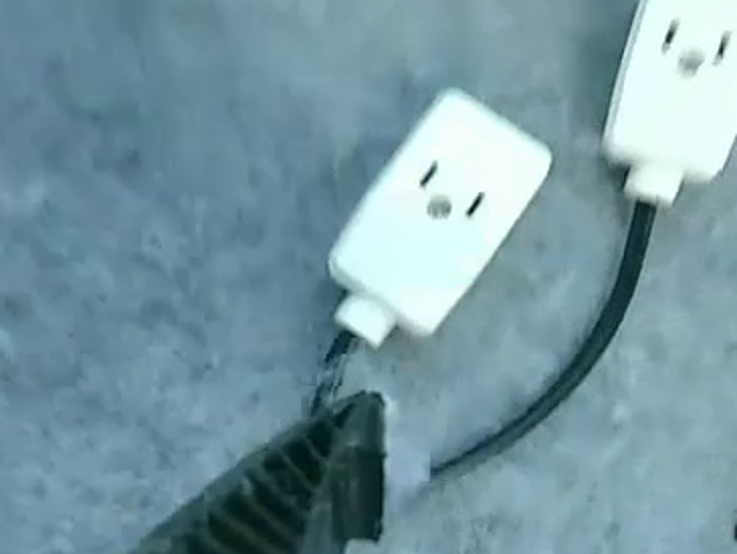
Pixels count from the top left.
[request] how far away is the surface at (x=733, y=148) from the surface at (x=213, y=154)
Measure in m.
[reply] 0.134 meters
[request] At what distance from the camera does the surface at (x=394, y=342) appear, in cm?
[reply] 21.9 centimeters
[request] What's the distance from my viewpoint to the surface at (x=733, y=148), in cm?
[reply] 23.1 centimeters
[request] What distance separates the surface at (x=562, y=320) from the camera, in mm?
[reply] 221 millimeters
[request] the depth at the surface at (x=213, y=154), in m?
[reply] 0.229 meters
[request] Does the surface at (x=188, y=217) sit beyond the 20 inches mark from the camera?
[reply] no
